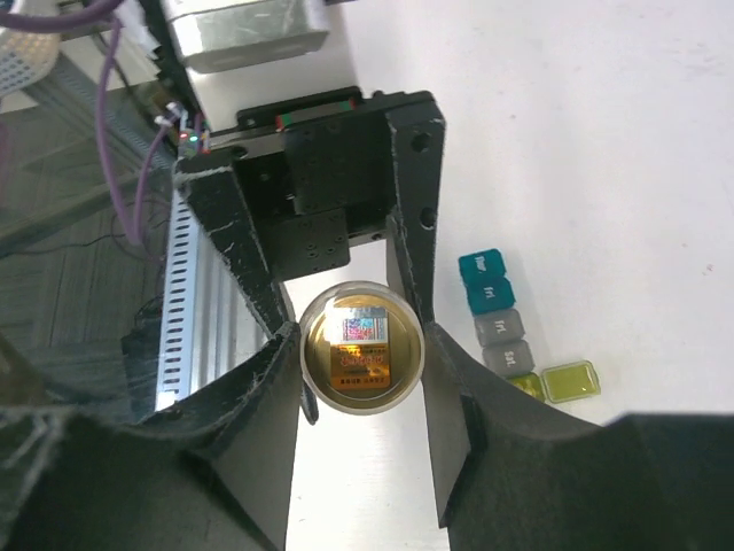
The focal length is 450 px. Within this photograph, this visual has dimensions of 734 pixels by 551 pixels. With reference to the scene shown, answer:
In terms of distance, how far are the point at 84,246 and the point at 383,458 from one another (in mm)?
1537

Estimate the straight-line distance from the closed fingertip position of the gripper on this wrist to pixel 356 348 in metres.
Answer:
0.012

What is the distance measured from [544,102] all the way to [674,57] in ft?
0.460

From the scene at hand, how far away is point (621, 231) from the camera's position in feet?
1.367

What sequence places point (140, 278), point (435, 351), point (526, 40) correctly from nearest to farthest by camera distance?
point (435, 351) < point (526, 40) < point (140, 278)

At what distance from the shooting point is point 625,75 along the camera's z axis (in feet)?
1.533

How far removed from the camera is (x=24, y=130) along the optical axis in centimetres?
67.6

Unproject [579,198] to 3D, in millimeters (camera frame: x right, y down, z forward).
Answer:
(206, -79, 434)

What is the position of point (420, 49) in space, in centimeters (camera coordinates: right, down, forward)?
(6.1, -27.2, 52.8)

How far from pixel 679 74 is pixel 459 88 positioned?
22.3cm

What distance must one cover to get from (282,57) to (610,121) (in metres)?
0.428

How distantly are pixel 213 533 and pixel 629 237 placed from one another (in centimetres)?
44.4

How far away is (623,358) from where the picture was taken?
1.255ft

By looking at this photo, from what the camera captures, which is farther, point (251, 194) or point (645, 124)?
point (645, 124)

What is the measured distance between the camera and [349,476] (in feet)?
1.296

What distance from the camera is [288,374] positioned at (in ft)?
0.372

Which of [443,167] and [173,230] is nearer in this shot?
[443,167]

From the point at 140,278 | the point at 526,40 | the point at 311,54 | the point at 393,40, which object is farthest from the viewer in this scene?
the point at 140,278

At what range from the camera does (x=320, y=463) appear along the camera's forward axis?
403 mm

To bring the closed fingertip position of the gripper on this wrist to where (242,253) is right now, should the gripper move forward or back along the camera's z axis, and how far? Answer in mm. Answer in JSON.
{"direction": "forward", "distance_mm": 26}

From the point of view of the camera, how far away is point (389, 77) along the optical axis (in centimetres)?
52.3

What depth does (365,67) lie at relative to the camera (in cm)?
53.5

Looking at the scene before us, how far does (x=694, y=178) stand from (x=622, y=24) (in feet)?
0.655

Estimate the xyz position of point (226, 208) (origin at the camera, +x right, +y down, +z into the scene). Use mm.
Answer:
(-52, -26, 164)

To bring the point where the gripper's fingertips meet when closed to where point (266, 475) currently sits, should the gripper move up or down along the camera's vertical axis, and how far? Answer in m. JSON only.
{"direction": "down", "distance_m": 0.022}

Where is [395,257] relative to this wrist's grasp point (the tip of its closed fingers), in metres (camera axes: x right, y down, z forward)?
(0.013, -0.027, 0.047)

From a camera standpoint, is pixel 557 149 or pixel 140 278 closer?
pixel 557 149
